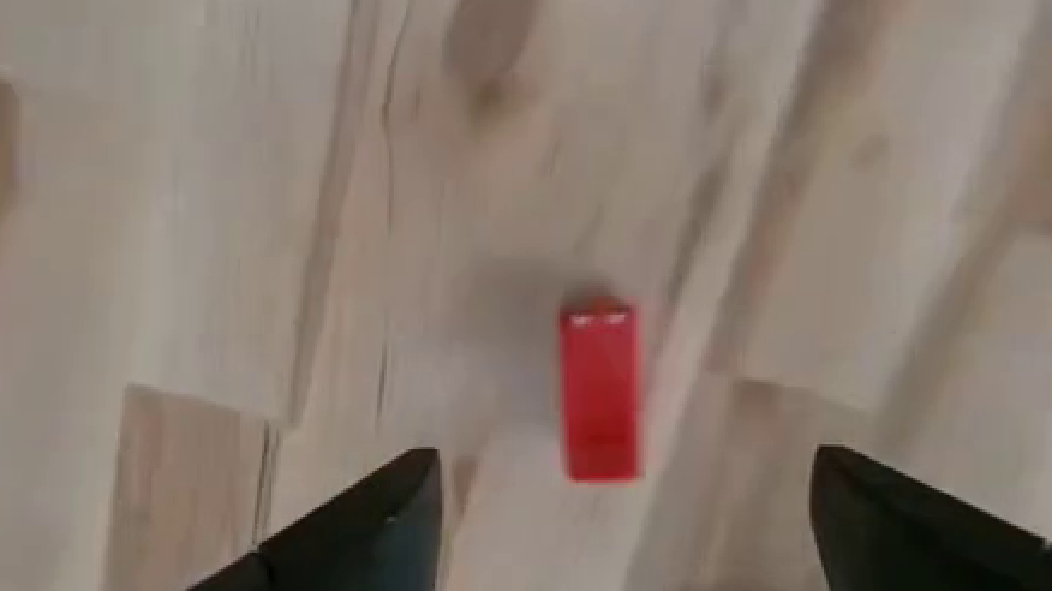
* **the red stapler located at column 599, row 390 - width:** 1.7 centimeters
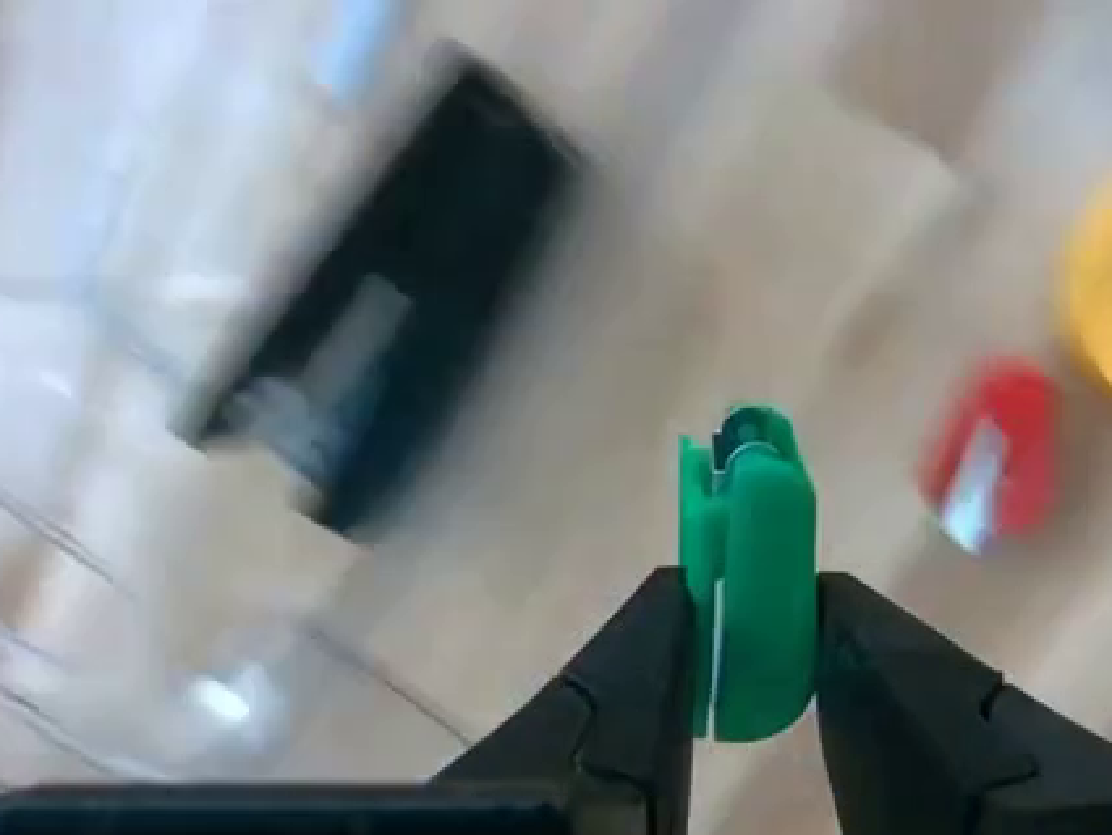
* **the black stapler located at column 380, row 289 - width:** 4.6 centimeters
